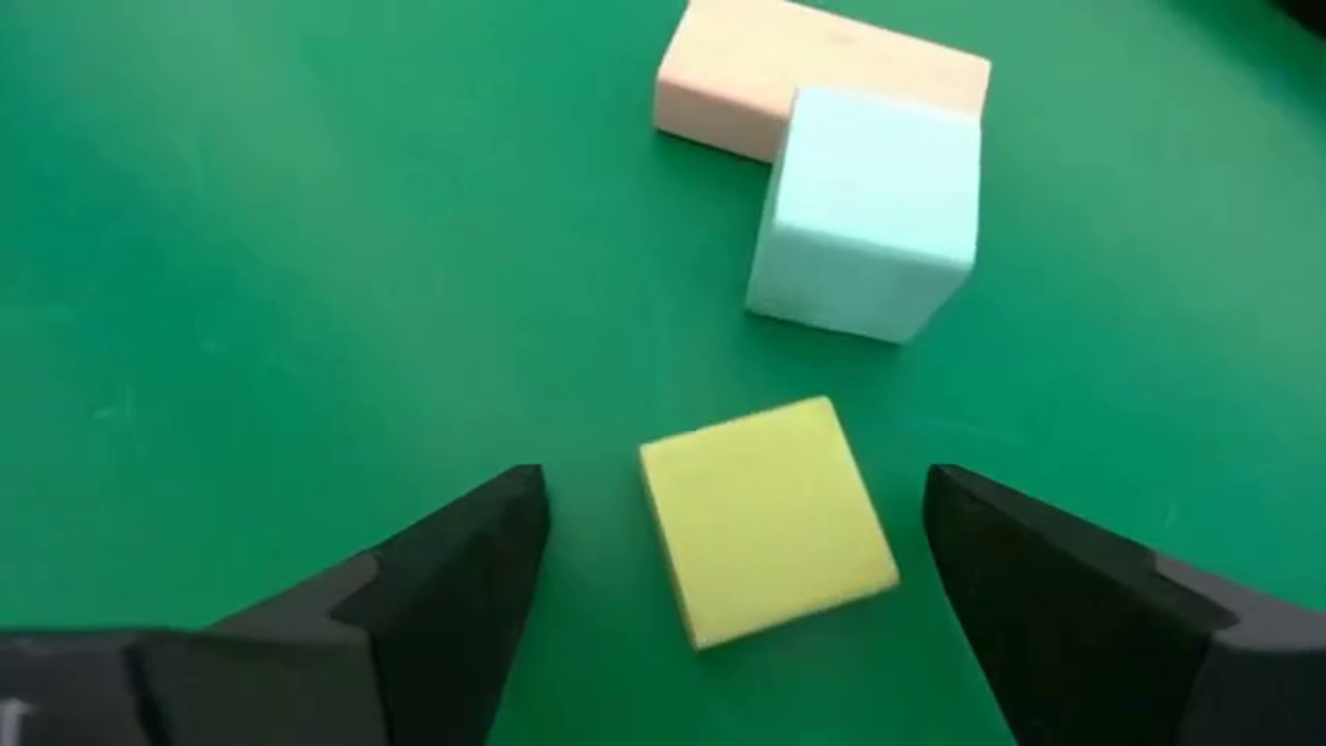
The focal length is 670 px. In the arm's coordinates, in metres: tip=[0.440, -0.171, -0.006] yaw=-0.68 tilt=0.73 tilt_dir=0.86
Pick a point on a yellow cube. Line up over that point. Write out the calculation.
Yellow cube: pixel (767, 521)
Spot straight below the gripper: (728, 489)
Error right in the image ≈ 0.002 m
Error up in the image ≈ -0.009 m
Image right, in the arm's axes = (cos(yaw), sin(yaw)) = (cos(-0.68), sin(-0.68)) = (0.778, -0.629)
Image up, in the arm's axes = (-sin(yaw), cos(yaw)) = (0.629, 0.778)
Move = error right * image right + error up * image up = 0.002 * (0.778, -0.629) + (-0.009) * (0.629, 0.778) = (-0.004, -0.008) m
Target = tip + move = (0.440, -0.171) + (-0.004, -0.008) = (0.436, -0.179) m
Distance to move = sqrt((-0.004)^2 + (-0.008)^2) = 0.009 m
Lined up before moving (within 0.02 m)? 0.009 < 0.02, so yes
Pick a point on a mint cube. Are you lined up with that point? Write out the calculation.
Mint cube: pixel (867, 208)
Spot straight below the gripper: (728, 489)
Error right in the image ≈ 0.017 m
Error up in the image ≈ 0.033 m
Image right, in the arm's axes = (cos(yaw), sin(yaw)) = (cos(-0.68), sin(-0.68)) = (0.778, -0.629)
Image up, in the arm's axes = (-sin(yaw), cos(yaw)) = (0.629, 0.778)
Move = error right * image right + error up * image up = 0.017 * (0.778, -0.629) + 0.033 * (0.629, 0.778) = (0.034, 0.015) m
Target = tip + move = (0.440, -0.171) + (0.034, 0.015) = (0.474, -0.156) m
Distance to move = sqrt(0.034^2 + 0.015^2) = 0.037 m
Lined up (within 0.02 m)? 0.037 >= 0.02, so no
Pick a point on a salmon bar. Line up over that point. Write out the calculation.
Salmon bar: pixel (777, 75)
Spot straight below the gripper: (728, 489)
Error right in the image ≈ 0.009 m
Error up in the image ≈ 0.069 m
Image right, in the arm's axes = (cos(yaw), sin(yaw)) = (cos(-0.68), sin(-0.68)) = (0.778, -0.629)
Image up, in the arm's axes = (-sin(yaw), cos(yaw)) = (0.629, 0.778)
Move = error right * image right + error up * image up = 0.009 * (0.778, -0.629) + 0.069 * (0.629, 0.778) = (0.050, 0.048) m
Target = tip + move = (0.440, -0.171) + (0.050, 0.048) = (0.490, -0.123) m
Distance to move = sqrt(0.050^2 + 0.048^2) = 0.069 m
Lined up before moving (within 0.02 m)? 0.069 >= 0.02, so no
